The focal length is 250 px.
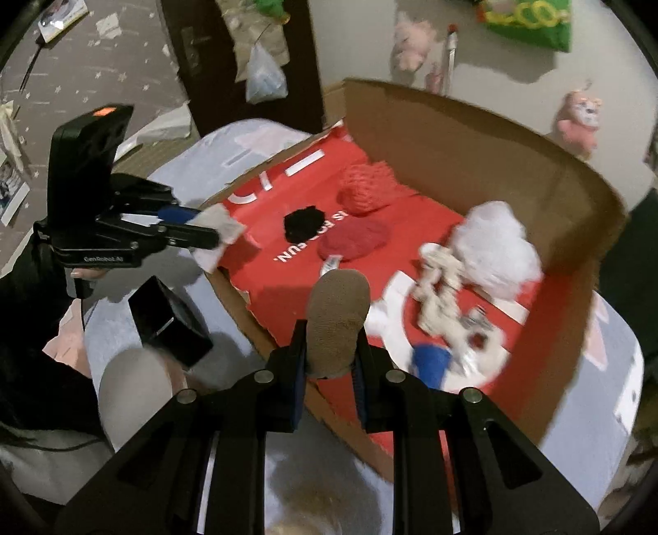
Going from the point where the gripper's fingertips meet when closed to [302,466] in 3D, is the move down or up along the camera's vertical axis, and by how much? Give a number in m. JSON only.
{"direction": "down", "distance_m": 0.120}

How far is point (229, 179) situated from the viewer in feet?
1.276

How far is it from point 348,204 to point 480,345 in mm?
201

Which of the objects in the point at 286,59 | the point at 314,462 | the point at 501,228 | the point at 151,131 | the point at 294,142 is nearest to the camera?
the point at 314,462

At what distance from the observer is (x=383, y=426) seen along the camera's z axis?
64 millimetres

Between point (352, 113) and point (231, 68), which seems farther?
point (231, 68)

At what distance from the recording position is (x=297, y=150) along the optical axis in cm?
29.6

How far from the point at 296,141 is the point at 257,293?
32.8 cm

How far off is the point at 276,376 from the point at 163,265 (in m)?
0.300

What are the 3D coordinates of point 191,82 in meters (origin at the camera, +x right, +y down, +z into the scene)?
(-0.605, -0.803, 0.798)

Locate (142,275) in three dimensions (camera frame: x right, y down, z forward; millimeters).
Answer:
(-261, 17, 289)

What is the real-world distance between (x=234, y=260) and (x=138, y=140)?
96.1cm

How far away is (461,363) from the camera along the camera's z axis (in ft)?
0.546

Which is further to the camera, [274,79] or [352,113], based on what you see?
[274,79]

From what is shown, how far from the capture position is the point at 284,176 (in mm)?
305

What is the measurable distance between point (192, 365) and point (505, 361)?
29.0 centimetres

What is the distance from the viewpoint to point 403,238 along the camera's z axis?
0.872 ft

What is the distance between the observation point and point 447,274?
203 mm

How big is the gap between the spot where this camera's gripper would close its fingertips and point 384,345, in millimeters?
90

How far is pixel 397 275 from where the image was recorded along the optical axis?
23.8 cm

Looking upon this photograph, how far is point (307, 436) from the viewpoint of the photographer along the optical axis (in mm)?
164

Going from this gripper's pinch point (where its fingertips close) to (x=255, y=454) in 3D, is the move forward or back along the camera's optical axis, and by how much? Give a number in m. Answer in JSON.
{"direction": "back", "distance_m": 0.085}

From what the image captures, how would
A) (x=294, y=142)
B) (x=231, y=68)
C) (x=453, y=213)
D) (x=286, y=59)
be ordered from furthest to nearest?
(x=286, y=59), (x=231, y=68), (x=294, y=142), (x=453, y=213)

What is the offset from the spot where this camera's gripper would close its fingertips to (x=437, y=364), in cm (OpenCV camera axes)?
(8.2, 3.9, 3.8)

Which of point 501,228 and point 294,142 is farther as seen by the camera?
point 294,142

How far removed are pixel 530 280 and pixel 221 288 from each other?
0.285 metres

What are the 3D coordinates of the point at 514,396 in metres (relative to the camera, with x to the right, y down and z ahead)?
(0.149, 0.106, 0.140)
